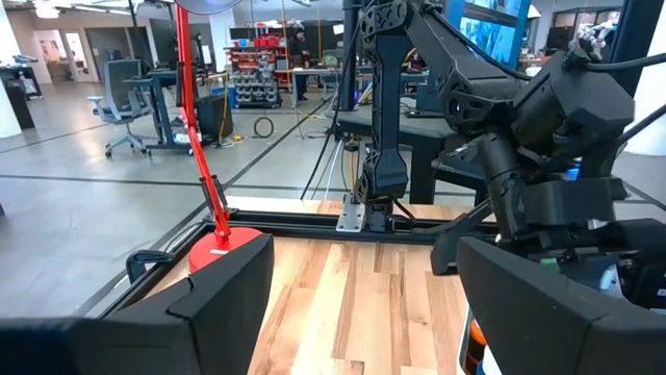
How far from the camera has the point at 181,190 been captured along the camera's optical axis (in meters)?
3.065

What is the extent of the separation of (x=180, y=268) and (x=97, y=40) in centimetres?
561.1

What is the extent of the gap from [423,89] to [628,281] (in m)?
0.731

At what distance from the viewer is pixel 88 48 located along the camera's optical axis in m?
4.769

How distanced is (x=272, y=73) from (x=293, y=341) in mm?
5407

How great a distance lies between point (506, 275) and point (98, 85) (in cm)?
644.2

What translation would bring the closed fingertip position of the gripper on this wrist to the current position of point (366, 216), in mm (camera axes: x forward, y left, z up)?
(557, -51, -31)

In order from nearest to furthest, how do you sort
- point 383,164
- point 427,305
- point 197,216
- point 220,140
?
point 427,305, point 383,164, point 197,216, point 220,140

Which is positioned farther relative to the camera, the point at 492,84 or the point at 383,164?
the point at 383,164

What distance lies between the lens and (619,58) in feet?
1.841

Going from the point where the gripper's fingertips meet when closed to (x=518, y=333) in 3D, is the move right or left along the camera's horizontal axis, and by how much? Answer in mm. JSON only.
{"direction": "right", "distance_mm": 32}

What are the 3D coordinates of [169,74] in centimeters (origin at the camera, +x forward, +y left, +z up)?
(373.3, 186.2, 129.6)

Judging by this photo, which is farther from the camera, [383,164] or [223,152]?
[223,152]

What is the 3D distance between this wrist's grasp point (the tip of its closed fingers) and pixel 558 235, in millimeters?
232

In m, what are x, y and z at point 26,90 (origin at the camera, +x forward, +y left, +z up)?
(4.772, 4.427, 1.438)

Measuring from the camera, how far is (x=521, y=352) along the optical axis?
7.6 centimetres

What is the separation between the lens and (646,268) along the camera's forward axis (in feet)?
1.946

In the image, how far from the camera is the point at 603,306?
6.2 centimetres

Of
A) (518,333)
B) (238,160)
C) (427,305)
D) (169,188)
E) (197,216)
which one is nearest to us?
(518,333)

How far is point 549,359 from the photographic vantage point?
68mm

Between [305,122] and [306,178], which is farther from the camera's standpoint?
[305,122]

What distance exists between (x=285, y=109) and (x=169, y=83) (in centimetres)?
233.4

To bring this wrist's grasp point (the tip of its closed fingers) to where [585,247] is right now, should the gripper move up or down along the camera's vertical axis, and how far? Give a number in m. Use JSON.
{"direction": "down", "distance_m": 0.027}

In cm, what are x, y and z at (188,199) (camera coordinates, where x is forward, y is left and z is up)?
(288.0, 126.1, -7.5)

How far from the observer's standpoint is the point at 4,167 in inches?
143.64

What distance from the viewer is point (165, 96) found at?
166.86 inches

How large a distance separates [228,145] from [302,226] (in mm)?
3929
